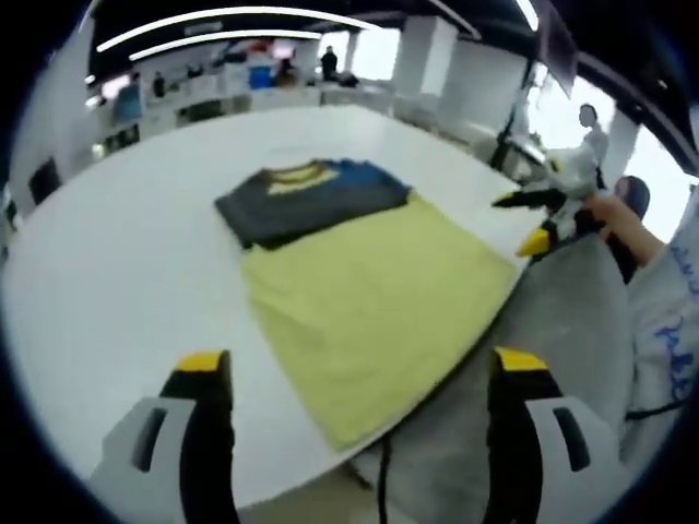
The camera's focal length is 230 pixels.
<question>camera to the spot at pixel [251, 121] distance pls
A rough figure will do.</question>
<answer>About 0.73 meters</answer>
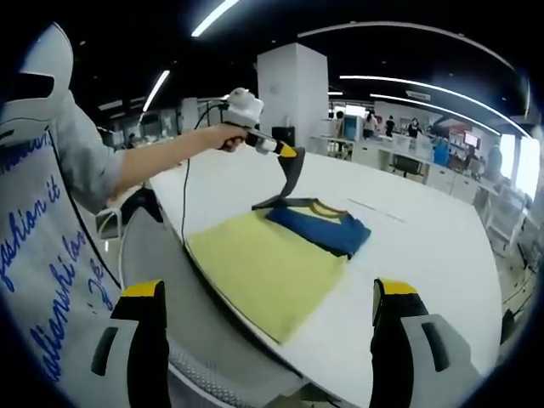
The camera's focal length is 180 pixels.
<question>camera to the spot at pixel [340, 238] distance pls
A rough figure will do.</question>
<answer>About 0.44 meters</answer>
